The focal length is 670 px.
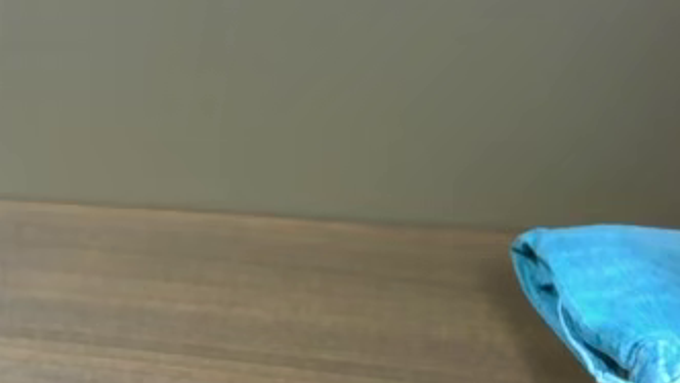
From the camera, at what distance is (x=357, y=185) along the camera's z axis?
24.48 inches

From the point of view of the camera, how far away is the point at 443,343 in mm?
456

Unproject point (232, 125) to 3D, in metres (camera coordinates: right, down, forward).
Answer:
(-0.099, -0.059, 0.603)

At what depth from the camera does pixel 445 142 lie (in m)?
0.601

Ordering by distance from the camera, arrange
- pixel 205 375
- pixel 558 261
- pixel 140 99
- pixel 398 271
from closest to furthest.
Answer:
pixel 205 375, pixel 558 261, pixel 398 271, pixel 140 99

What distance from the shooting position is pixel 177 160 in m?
0.621

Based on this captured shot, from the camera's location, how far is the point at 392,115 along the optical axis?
593 mm

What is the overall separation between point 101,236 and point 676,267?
453 millimetres

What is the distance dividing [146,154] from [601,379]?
0.432 m

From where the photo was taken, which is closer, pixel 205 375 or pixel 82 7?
pixel 205 375

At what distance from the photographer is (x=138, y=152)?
619 millimetres

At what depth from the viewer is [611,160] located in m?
0.601

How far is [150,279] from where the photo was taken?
0.514 m

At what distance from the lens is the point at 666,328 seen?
0.373m

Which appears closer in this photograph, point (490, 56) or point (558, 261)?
point (558, 261)

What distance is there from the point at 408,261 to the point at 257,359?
18.6 centimetres

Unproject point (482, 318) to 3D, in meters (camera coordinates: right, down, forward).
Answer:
(0.101, 0.093, 0.490)

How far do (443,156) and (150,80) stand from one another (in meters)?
0.270

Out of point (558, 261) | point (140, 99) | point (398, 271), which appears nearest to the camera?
point (558, 261)

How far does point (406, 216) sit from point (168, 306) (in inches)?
9.81

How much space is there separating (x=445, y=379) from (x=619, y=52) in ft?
1.020

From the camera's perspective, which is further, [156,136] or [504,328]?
[156,136]

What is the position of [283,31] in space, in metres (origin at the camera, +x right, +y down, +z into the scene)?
(-0.049, -0.134, 0.567)
